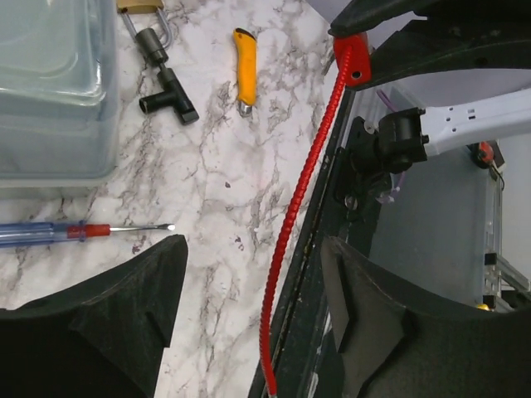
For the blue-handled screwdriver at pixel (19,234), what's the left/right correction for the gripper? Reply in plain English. It's 23.6cm left.
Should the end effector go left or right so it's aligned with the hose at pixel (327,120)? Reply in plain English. Right, no doubt.
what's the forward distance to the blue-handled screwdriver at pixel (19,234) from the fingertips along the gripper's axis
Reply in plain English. Around 9.7cm forward.
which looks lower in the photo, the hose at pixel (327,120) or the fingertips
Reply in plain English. In the photo, the fingertips appear lower than the hose at pixel (327,120).
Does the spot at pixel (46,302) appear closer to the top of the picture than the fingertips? No.
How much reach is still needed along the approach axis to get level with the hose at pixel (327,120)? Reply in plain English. 6.3cm more.
